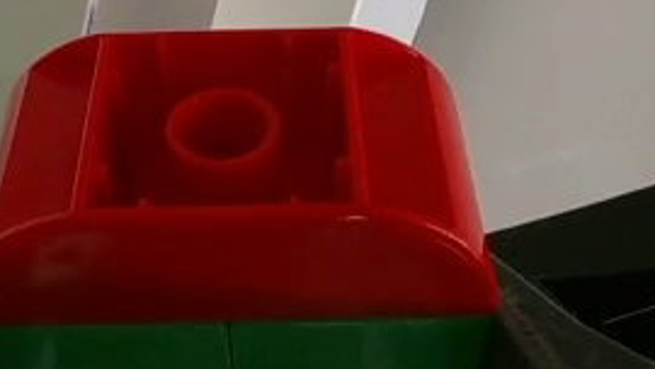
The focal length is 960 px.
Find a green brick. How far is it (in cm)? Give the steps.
Position in the image: (423, 358)
Opposite edges: (234, 364), (479, 357)
Span in the image = √((479 − 234)² + (364 − 357)²) = 245 px
True span ≈ 3.0 cm
Depth = focal length × true span / span in the image = 960 × 3.0 / 245 = 11.8 cm
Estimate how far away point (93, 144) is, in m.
0.110
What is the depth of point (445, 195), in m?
0.107
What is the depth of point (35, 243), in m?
0.103
